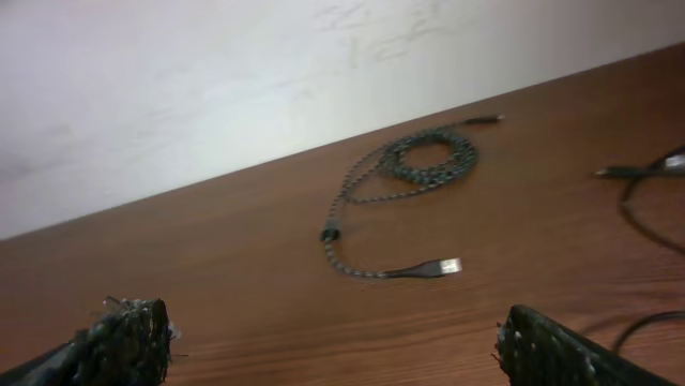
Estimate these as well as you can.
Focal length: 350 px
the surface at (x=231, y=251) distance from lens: 44.6 cm
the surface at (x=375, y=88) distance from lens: 58.2 cm
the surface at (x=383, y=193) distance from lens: 44.8 cm
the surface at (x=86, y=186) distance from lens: 68.4 cm
